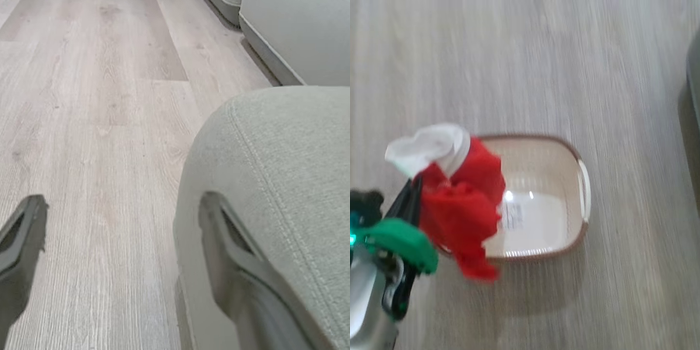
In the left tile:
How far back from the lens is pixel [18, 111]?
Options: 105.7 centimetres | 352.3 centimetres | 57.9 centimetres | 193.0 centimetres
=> 105.7 centimetres
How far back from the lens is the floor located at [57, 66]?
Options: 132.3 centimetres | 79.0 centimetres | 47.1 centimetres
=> 132.3 centimetres
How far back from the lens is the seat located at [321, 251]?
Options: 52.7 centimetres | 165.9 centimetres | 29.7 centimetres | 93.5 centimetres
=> 29.7 centimetres
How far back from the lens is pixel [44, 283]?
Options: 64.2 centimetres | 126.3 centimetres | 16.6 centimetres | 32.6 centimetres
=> 64.2 centimetres
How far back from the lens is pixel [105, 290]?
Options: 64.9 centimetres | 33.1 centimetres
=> 64.9 centimetres
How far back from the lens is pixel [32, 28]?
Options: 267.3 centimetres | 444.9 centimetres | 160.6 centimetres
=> 160.6 centimetres
